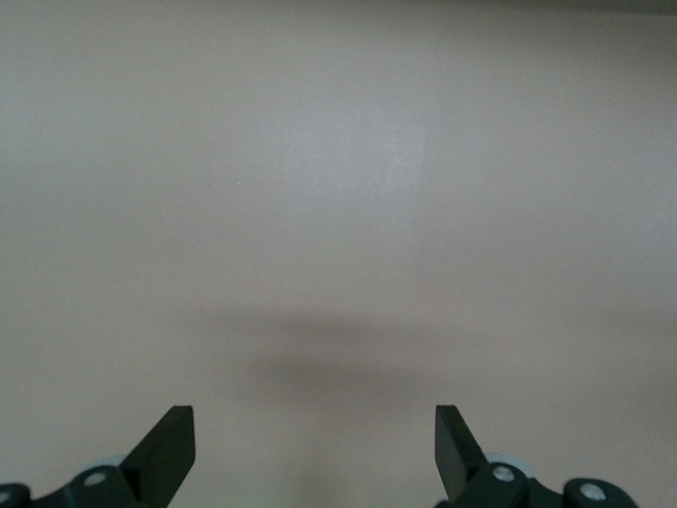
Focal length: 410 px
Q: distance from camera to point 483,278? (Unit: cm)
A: 64.8 cm
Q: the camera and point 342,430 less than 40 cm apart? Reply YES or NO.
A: NO
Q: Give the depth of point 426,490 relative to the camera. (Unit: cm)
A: 67.8 cm
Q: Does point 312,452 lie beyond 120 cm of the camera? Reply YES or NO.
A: NO
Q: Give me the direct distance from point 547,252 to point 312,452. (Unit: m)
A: 0.499 m
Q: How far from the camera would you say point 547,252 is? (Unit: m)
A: 0.641 m
